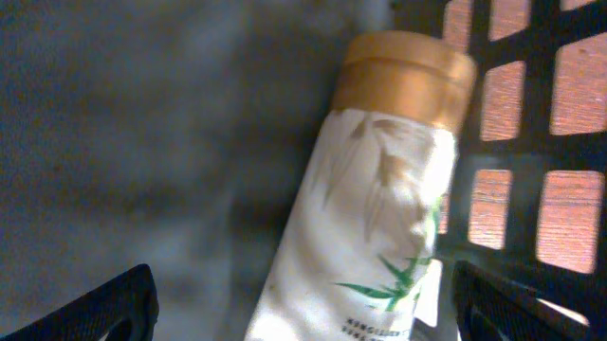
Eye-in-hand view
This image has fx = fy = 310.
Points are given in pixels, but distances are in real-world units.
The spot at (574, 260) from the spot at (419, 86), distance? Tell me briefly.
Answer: About 21.1 cm, straight-line.
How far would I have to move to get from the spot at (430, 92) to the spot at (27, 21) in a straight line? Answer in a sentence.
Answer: My estimate is 13.9 cm.
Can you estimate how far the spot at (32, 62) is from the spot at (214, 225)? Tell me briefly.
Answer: Roughly 8.7 cm.
